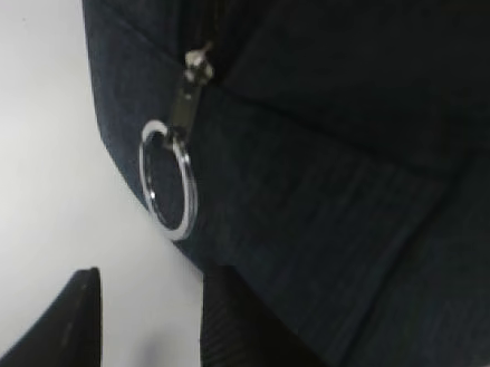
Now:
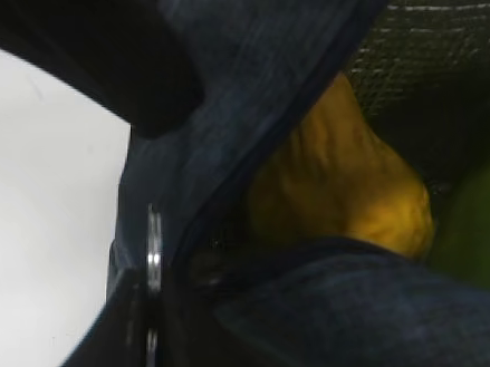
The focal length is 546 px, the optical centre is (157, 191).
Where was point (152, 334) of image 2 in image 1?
on the gripper
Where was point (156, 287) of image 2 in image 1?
on the gripper
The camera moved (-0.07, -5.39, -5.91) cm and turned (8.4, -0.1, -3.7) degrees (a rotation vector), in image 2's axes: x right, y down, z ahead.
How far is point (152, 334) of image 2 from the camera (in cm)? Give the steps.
Same point in image 1: it moves with the camera, so can't triangulate
Depth by eye ≈ 10.5 cm
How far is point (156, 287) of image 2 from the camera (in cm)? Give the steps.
Same point in image 1: it moves with the camera, so can't triangulate
Depth by eye ≈ 10.5 cm
